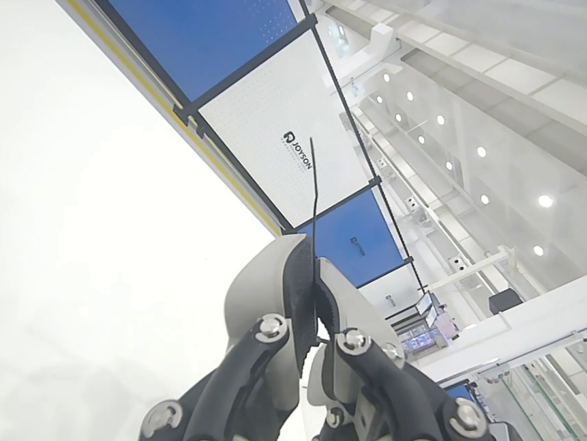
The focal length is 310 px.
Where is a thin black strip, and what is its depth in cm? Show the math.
Location: (309, 20)
Endpoints: (183, 115), (315, 17)
Apparent span = √((315 − 183)² + (115 − 17)²) = 164 px
True span ≈ 101.9 cm
Distance = focal length × true span / apparent span = 310 × 101.9 / 164 = 192.6 cm
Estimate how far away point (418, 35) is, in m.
6.300
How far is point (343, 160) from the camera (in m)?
2.582
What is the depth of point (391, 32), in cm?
683.0
